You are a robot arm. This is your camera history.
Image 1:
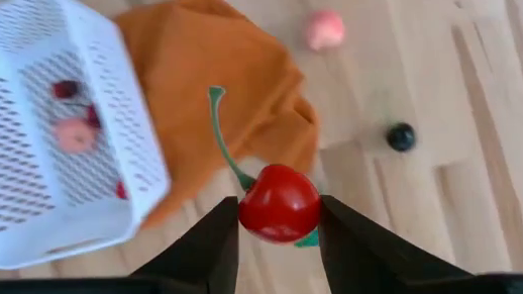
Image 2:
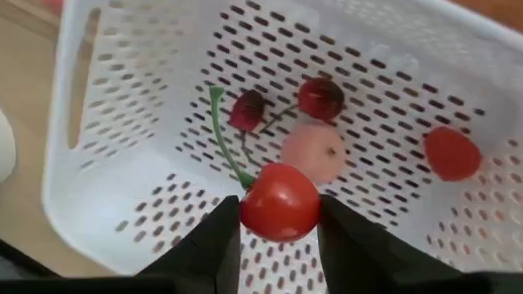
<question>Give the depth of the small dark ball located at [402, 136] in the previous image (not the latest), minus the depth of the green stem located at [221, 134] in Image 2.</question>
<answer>70 mm</answer>
